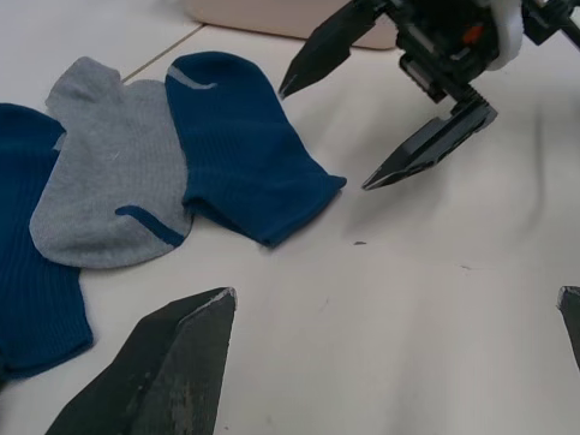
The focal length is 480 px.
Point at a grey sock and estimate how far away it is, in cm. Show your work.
Position in the image: (111, 185)
Endpoints: (56, 159), (186, 176)
Size in the image = sqrt((186 - 56)^2 + (176 - 159)^2) = 131 px
Actual size ≈ 7.2 cm
Distance from the camera = focal length * actual size / size in the image = 480 * 7.2 / 131 = 26.4 cm
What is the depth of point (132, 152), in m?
0.304
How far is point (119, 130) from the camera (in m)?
0.317
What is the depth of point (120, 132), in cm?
31.5
